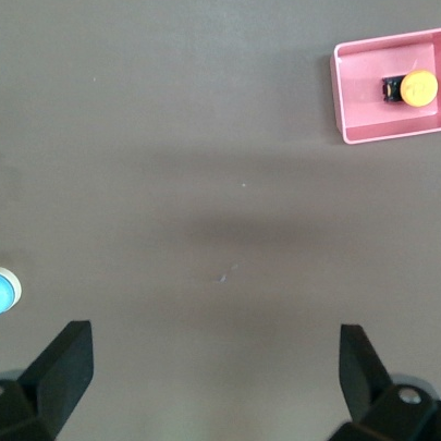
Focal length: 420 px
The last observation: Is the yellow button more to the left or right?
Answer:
right
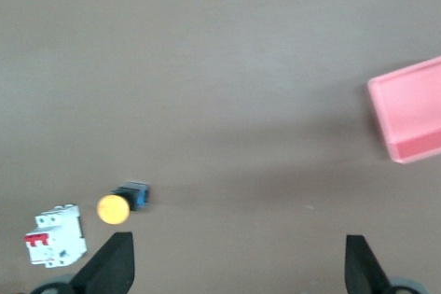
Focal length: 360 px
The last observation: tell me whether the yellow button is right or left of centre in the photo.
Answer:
left
